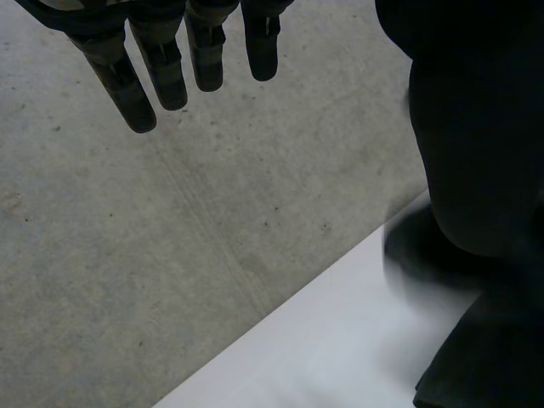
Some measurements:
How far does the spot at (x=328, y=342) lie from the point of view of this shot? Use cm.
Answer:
Looks like 43.9 centimeters.
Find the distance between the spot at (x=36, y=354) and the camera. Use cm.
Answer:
Roughly 51.8 centimeters from the viewpoint.
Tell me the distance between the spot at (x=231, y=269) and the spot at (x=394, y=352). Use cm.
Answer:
36.1 centimeters or so.
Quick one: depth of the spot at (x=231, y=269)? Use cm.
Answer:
Approximately 64.4 centimeters.
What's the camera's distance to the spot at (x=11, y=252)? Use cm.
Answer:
It's about 52.2 centimeters away.
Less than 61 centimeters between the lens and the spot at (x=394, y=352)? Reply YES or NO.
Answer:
YES
